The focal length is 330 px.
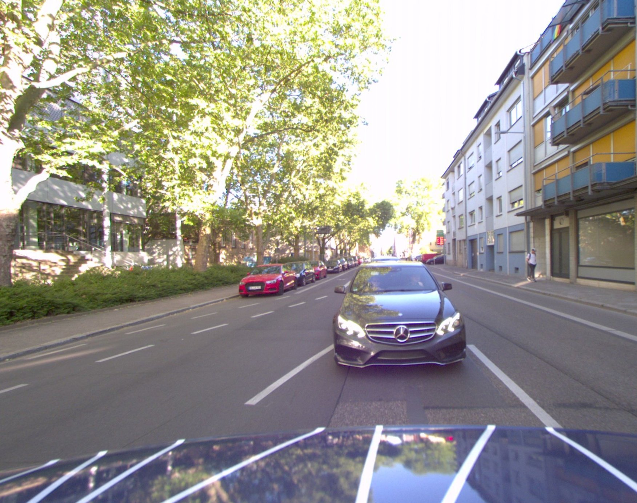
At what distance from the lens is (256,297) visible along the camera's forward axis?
53.4 feet

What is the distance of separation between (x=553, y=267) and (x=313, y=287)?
1308 centimetres

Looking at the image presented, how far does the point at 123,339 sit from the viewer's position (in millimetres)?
8668

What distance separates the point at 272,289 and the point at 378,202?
3685 centimetres

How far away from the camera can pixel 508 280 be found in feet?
58.9

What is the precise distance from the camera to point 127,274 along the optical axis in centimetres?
1528

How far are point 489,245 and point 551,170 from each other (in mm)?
10992

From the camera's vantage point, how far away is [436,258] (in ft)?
175

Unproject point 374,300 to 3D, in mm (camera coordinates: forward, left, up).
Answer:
(5375, -985, -816)

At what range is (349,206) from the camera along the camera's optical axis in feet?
114

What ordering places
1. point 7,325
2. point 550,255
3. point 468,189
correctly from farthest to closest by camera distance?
point 468,189 > point 550,255 > point 7,325

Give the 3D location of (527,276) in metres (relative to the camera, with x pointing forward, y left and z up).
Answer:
(17.30, -12.24, -1.44)

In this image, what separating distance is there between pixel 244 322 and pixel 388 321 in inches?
237

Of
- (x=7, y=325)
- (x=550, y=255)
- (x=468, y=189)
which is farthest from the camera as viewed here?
(x=468, y=189)

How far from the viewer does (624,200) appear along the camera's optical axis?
1008 cm

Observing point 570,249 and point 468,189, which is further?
point 468,189

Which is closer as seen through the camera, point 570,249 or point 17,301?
point 17,301

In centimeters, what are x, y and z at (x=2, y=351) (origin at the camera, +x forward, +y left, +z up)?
(782, 604, -199)

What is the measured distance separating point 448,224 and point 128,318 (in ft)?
130

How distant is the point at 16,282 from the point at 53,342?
4.17m

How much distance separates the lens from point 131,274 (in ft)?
51.3

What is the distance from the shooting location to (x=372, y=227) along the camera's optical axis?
2815 inches

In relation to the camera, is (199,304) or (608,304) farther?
(199,304)
